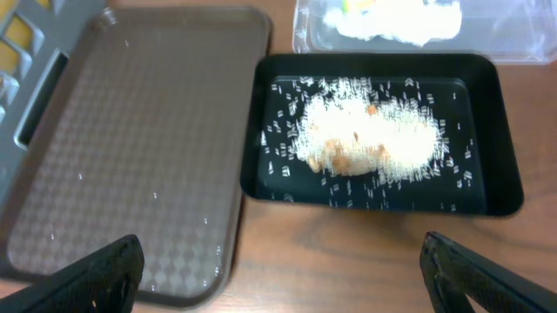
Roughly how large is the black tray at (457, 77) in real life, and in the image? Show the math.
Real span ≈ 27.6 cm
Opposite edges: (249, 123), (509, 136)
Apparent span = sqrt((509 - 249)^2 + (136 - 123)^2) = 260 px
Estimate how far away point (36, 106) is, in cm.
38.2
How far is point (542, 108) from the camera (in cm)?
32.5
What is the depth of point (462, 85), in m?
0.345
